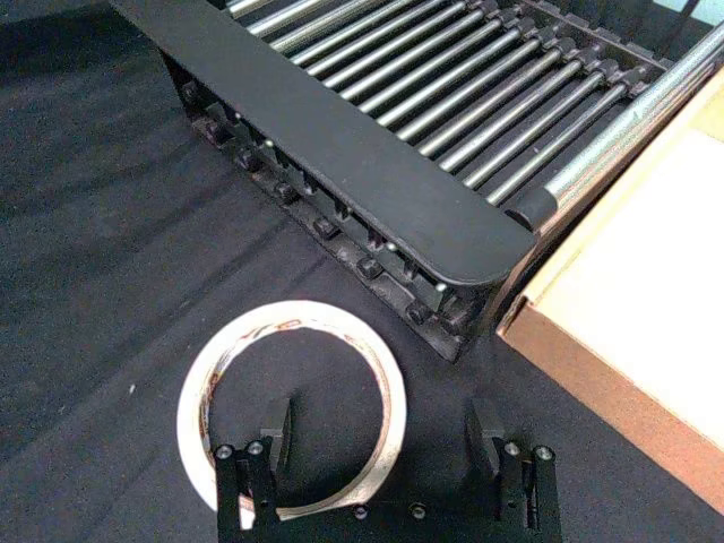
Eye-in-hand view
the spot at pixel (622, 48) depth (centimeters) ... 28.3
the spot at pixel (210, 22) vs the spot at pixel (403, 80) nearer ... spot at pixel (210, 22)
camera-nearest of the spot at pixel (589, 68) and the spot at pixel (582, 511) ... spot at pixel (582, 511)
depth at the spot at pixel (401, 151) (centimeters) ... 14.4
